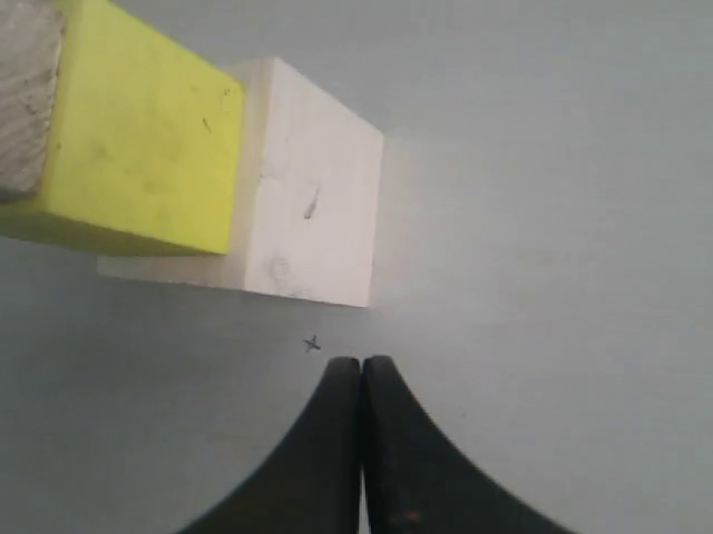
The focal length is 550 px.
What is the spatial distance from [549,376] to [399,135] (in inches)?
4.63

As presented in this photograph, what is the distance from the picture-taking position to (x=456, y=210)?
0.731 feet

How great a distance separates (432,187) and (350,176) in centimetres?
3.5

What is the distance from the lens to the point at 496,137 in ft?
0.718

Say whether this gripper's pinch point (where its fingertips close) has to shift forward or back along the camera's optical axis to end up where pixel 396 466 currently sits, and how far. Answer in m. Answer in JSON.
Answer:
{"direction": "back", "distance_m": 0.045}

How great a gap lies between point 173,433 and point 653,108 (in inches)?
10.47

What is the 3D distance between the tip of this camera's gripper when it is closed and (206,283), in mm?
82

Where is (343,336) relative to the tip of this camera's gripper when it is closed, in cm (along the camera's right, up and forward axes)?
(-0.6, -0.6, 12.2)

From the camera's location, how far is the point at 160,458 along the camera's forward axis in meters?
0.293

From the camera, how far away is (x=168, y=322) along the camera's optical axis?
1.003 ft

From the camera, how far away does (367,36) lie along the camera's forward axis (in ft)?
0.857

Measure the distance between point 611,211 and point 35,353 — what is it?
1.189 feet

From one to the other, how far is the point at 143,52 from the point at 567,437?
0.593 ft

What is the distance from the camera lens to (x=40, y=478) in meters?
0.350

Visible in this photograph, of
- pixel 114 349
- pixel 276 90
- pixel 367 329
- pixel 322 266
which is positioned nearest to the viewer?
pixel 276 90

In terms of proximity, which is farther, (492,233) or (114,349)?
(114,349)

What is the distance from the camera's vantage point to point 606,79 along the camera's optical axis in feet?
0.657

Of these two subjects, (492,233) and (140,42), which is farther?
(492,233)

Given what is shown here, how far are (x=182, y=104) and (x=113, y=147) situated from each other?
2.8 centimetres

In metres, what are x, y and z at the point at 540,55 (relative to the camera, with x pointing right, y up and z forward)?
(0.072, 0.074, 0.215)

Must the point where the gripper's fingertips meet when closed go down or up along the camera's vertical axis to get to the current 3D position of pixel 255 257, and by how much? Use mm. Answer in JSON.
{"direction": "up", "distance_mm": 30}

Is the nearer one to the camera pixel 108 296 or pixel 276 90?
pixel 276 90

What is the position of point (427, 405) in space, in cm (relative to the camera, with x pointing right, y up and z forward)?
(2.9, -6.3, 21.7)

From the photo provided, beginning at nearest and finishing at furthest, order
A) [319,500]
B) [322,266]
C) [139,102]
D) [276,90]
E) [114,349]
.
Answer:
[319,500], [139,102], [276,90], [322,266], [114,349]

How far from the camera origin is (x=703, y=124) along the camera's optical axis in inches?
7.14

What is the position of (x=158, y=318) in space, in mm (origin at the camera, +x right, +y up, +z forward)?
(-110, -41, 311)

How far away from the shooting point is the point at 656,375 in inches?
6.97
